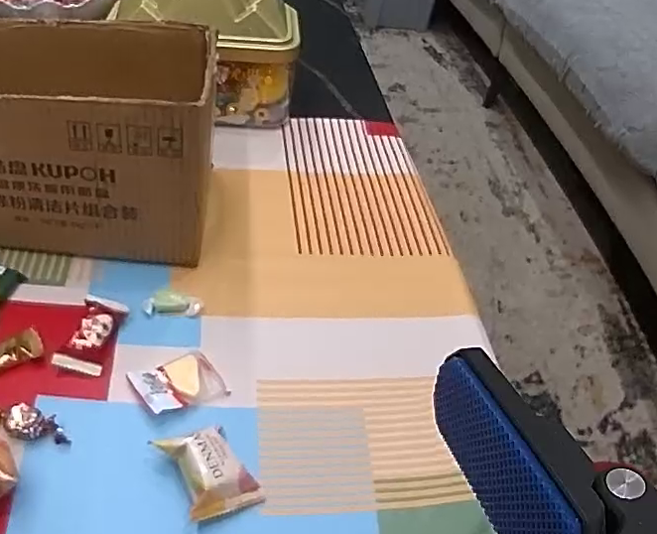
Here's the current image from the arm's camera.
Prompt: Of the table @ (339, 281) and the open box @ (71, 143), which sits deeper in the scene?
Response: The table is more distant.

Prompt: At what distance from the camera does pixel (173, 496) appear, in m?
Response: Maybe 0.351m.

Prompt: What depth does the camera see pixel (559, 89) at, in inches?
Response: About 46.7in.

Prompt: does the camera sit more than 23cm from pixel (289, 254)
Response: yes

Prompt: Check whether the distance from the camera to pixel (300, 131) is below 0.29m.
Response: no

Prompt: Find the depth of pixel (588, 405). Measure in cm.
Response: 94.1cm, roughly.

